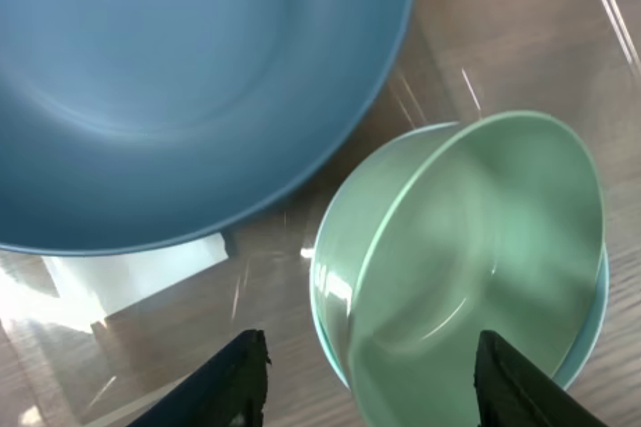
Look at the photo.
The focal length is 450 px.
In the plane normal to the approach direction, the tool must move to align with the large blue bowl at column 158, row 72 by 9cm left and 4cm up.
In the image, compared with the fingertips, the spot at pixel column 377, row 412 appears lower.
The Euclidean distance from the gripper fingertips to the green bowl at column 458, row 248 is 11cm.
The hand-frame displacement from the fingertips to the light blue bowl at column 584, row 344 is 8cm right, 6cm down and 6cm forward.
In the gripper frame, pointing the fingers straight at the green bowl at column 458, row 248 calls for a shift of 4cm right and 4cm down.
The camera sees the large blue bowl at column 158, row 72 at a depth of 19cm.
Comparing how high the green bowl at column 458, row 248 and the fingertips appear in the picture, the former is higher.
